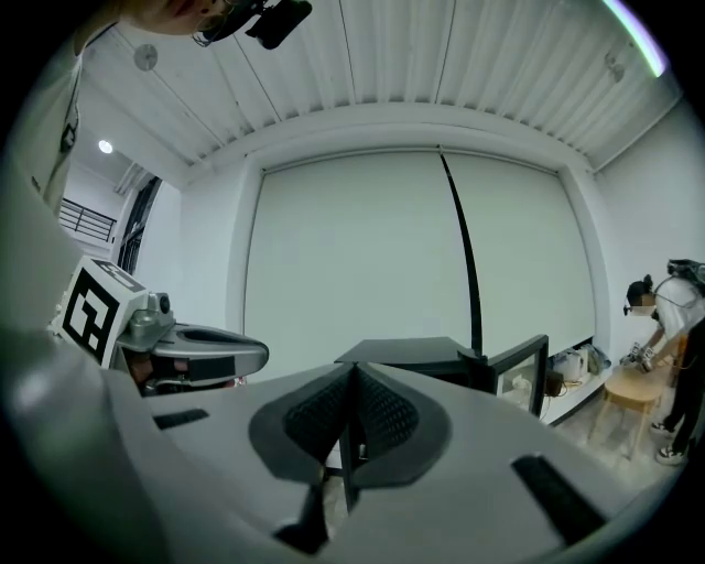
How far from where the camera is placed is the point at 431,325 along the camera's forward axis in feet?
3.467

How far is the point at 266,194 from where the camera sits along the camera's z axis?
4.545 feet

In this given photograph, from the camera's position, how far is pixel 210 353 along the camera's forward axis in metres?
0.112

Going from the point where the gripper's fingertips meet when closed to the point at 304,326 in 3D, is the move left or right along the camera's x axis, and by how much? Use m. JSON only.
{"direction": "left", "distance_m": 0.357}

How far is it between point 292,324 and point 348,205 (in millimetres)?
1013

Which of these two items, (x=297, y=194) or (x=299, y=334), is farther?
(x=297, y=194)

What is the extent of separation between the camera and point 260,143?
1.234 m

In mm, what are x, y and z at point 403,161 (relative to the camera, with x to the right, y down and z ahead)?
(436, -1086, 1288)

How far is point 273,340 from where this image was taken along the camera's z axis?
3.768 feet

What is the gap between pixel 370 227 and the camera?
1212mm

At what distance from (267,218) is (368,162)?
1.042 m

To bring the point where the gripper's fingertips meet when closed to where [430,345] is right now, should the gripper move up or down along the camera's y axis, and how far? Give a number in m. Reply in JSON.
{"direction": "down", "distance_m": 0.186}

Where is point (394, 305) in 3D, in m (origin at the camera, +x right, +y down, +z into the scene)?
(0.267, 0.165, 1.103)

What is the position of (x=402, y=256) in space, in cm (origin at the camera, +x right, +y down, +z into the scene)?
(33.5, -17.9, 115.2)

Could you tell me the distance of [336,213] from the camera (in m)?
1.262

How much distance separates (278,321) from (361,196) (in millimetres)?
1175

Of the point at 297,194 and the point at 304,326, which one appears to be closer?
the point at 304,326

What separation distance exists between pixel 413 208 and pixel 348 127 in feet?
3.079

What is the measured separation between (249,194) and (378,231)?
1241mm

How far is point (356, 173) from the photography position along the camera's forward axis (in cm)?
131.1

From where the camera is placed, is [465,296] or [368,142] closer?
[465,296]

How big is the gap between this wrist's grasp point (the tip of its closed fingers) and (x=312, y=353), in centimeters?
113.8

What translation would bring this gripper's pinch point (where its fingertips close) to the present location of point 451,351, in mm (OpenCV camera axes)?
(296, 161, 336)

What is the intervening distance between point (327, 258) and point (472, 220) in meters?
1.175

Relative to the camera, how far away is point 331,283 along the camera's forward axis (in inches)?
46.18
